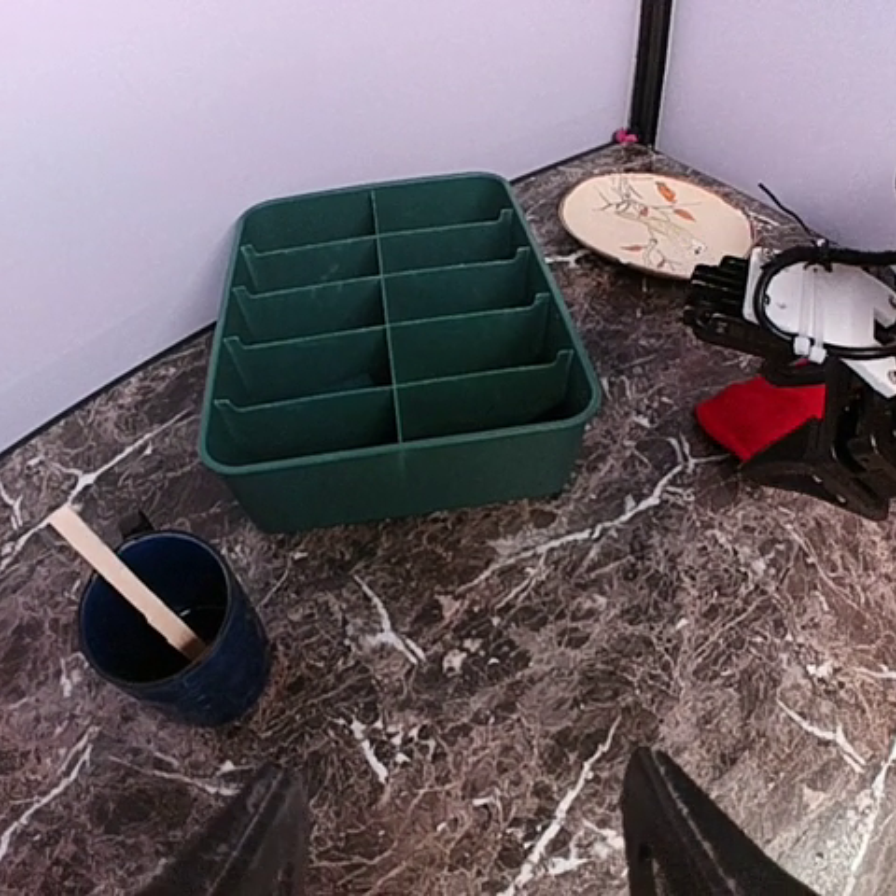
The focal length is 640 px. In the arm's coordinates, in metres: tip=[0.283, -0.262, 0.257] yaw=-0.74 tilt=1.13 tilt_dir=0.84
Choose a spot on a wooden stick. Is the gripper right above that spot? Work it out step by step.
Wooden stick: at (75, 531)
Going straight down, the gripper lands at: (476, 871)
Gap right in the image ~ -0.202 m
Gap up in the image ~ 0.142 m
Image right, in the arm's axes = (cos(yaw), sin(yaw)) = (cos(-0.74), sin(-0.74)) = (0.738, -0.674)
Image up, in the arm's axes = (-sin(yaw), cos(yaw)) = (0.674, 0.738)
Move = gap right * image right + gap up * image up = -0.202 * (0.738, -0.674) + 0.142 * (0.674, 0.738) = (-0.053, 0.241) m
Goal = tip + move = (0.283, -0.262) + (-0.053, 0.241) = (0.230, -0.021) m
Length of the move = sqrt((-0.053)**2 + 0.241**2) = 0.247 m
Lined up (within 0.02 m)? 0.247 >= 0.02, so no
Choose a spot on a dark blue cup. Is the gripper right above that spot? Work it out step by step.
Dark blue cup: at (215, 689)
Going straight down, the gripper lands at: (476, 871)
Gap right in the image ~ -0.127 m
Gap up in the image ~ 0.082 m
Image right, in the arm's axes = (cos(yaw), sin(yaw)) = (cos(-0.74), sin(-0.74)) = (0.738, -0.674)
Image up, in the arm's axes = (-sin(yaw), cos(yaw)) = (0.674, 0.738)
Move = gap right * image right + gap up * image up = -0.127 * (0.738, -0.674) + 0.082 * (0.674, 0.738) = (-0.038, 0.146) m
Goal = tip + move = (0.283, -0.262) + (-0.038, 0.146) = (0.245, -0.116) m
Length of the move = sqrt((-0.038)**2 + 0.146**2) = 0.151 m
Lined up (within 0.02 m)? 0.151 >= 0.02, so no
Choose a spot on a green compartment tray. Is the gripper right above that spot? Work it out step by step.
Green compartment tray: at (419, 280)
Going straight down, the gripper lands at: (476, 871)
Gap right in the image ~ -0.029 m
Gap up in the image ~ 0.385 m
Image right, in the arm's axes = (cos(yaw), sin(yaw)) = (cos(-0.74), sin(-0.74)) = (0.738, -0.674)
Image up, in the arm's axes = (-sin(yaw), cos(yaw)) = (0.674, 0.738)
Move = gap right * image right + gap up * image up = -0.029 * (0.738, -0.674) + 0.385 * (0.674, 0.738) = (0.238, 0.304) m
Goal = tip + move = (0.283, -0.262) + (0.238, 0.304) = (0.521, 0.042) m
Length of the move = sqrt(0.238**2 + 0.304**2) = 0.386 m
Lined up (within 0.02 m)? 0.386 >= 0.02, so no
